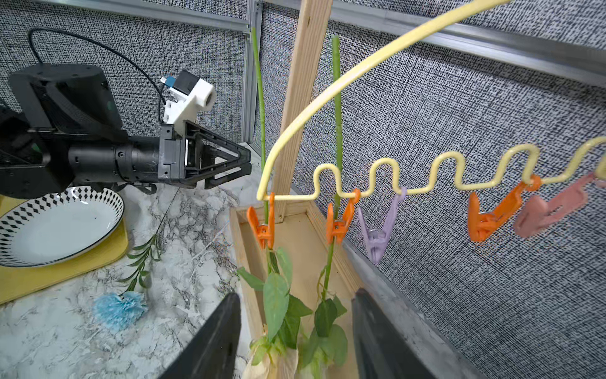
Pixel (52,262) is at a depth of 38.3cm.
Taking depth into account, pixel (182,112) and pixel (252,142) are 67.7cm apart.
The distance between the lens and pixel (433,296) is 45.2cm.
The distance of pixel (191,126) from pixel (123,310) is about 30.7cm.
